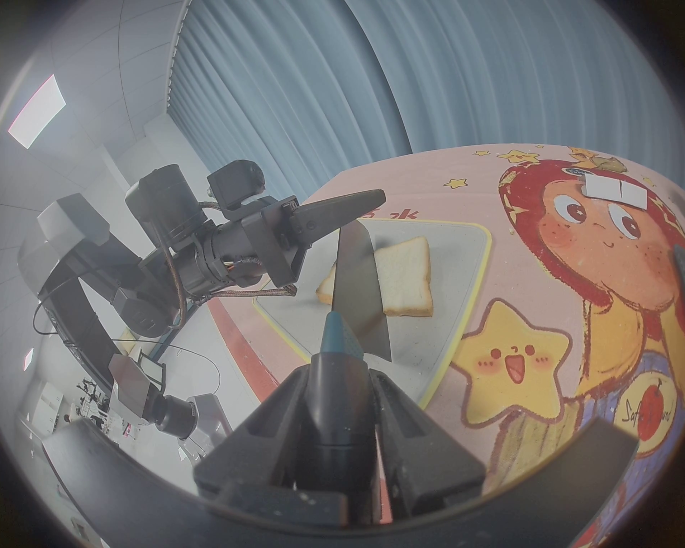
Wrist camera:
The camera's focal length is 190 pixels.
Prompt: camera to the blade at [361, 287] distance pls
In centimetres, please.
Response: 13.3 centimetres

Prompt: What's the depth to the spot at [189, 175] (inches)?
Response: 82.4 inches

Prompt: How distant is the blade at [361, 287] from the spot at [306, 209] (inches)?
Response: 2.8 inches

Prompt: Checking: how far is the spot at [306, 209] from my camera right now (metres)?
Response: 0.133 metres

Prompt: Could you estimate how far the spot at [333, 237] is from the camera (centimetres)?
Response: 28.1 centimetres

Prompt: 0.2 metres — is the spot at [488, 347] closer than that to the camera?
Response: Yes

